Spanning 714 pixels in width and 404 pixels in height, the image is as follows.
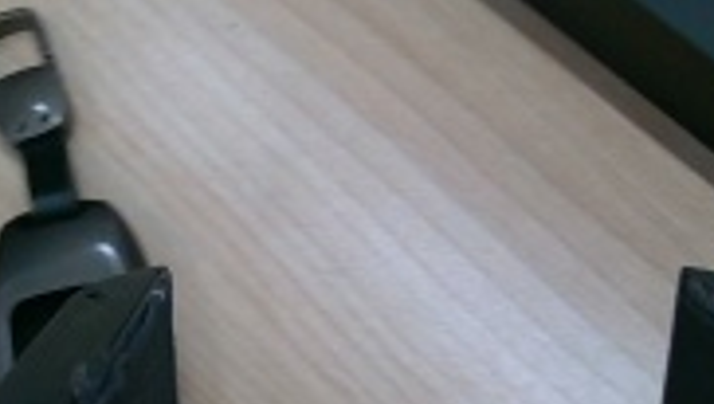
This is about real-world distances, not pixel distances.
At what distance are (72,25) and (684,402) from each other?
20.1 cm

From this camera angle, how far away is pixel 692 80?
20.8 centimetres

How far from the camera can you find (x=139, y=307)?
3.44 inches

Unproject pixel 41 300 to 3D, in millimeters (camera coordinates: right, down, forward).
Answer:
(-71, 22, 191)

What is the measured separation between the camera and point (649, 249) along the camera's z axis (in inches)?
8.31

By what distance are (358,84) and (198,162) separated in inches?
1.87

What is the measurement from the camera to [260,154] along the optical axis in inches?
8.80

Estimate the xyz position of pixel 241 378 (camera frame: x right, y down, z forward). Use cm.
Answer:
(-2.8, 4.2, 20.1)

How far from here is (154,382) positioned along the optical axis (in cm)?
8.6

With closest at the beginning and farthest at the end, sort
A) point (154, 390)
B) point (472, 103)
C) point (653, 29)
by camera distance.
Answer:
point (154, 390) < point (653, 29) < point (472, 103)

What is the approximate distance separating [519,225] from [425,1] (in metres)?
0.07

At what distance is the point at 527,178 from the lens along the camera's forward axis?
8.63 inches

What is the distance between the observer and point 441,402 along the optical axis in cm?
19.7

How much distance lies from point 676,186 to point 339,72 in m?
0.09

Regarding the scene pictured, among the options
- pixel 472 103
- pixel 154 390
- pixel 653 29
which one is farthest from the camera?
pixel 472 103

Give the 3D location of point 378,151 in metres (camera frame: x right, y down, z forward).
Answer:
(0.006, -0.013, 0.223)

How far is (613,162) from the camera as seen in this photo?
0.22 m

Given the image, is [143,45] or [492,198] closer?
[492,198]

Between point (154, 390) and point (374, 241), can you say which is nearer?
point (154, 390)

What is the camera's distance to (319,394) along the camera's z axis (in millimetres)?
199

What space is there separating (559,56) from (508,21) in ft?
0.06

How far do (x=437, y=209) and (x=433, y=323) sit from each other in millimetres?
30
